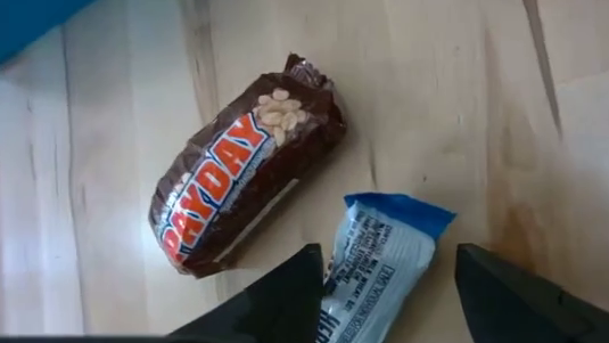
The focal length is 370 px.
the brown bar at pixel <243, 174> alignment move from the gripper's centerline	Left: 4.6 centimeters, up: 2.2 centimeters.
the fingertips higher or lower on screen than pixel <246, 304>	Higher.
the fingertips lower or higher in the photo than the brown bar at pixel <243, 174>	Lower.
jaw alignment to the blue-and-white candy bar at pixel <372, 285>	Left: 0.6 centimeters, down: 0.2 centimeters.
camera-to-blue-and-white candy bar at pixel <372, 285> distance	10.0 centimeters.
